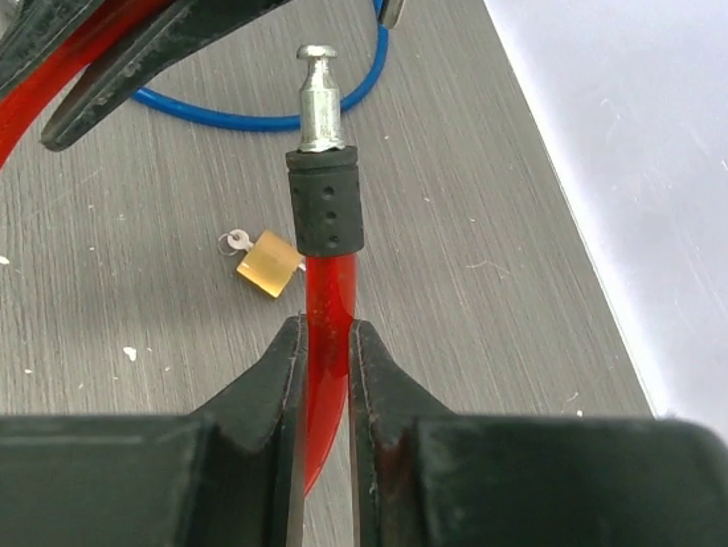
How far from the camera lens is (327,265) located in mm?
129

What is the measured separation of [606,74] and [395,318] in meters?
0.397

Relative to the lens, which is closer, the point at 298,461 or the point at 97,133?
the point at 298,461

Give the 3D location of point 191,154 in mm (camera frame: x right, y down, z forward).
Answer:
(-147, -101, 433)

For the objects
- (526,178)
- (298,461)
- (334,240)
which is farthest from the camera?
(526,178)

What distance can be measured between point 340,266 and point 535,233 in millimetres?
507

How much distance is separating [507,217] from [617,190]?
0.464 feet

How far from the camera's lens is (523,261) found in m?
0.569

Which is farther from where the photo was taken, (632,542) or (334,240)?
(334,240)

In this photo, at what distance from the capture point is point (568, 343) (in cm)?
55.3

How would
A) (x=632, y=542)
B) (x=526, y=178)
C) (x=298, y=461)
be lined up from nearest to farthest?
(x=632, y=542) < (x=298, y=461) < (x=526, y=178)

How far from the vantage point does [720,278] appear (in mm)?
532

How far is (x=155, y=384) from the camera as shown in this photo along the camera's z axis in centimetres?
35.5

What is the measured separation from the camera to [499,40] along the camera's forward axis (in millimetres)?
712

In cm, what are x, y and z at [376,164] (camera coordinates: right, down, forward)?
(1.2, -10.9, 52.5)

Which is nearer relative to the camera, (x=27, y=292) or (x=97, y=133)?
(x=27, y=292)

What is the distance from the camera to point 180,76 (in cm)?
45.7

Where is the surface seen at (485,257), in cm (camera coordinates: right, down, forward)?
(12.5, -1.6, 54.5)

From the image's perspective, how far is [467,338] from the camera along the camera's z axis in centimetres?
49.6

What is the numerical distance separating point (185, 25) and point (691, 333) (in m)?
0.588

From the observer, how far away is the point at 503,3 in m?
0.721

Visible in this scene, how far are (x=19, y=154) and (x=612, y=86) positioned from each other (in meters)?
0.604

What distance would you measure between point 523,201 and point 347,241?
51.8cm
